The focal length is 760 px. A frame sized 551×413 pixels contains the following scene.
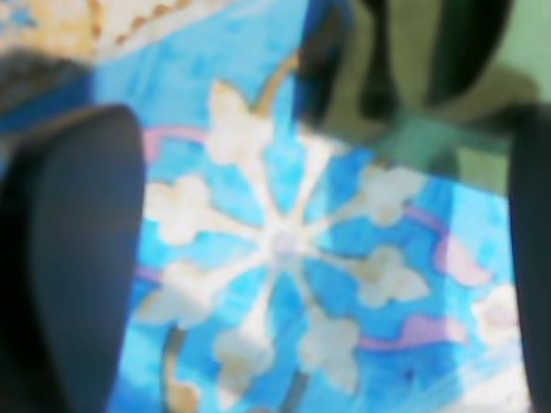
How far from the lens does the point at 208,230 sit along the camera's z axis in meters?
0.148

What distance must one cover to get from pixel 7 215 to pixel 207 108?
0.067 meters

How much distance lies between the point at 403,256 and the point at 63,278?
0.079 meters

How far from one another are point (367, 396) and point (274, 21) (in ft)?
0.253

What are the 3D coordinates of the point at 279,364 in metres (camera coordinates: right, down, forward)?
(0.001, 0.032, 0.152)

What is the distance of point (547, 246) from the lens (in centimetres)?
9.2

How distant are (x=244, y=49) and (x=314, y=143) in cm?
2.2

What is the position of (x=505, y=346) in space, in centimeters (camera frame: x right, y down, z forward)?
(4.9, 3.0, 15.5)

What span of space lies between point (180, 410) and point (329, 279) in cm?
3.9

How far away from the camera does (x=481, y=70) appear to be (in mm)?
131

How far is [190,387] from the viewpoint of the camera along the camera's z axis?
0.151 meters

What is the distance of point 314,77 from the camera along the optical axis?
145 millimetres

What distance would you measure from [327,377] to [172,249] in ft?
0.133

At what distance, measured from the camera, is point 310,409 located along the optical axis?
154 mm

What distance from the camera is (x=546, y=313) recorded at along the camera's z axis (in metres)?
0.093

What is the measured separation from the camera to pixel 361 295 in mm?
152

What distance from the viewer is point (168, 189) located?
146 mm

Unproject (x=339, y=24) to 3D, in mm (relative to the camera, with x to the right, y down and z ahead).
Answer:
(13, -35, 144)
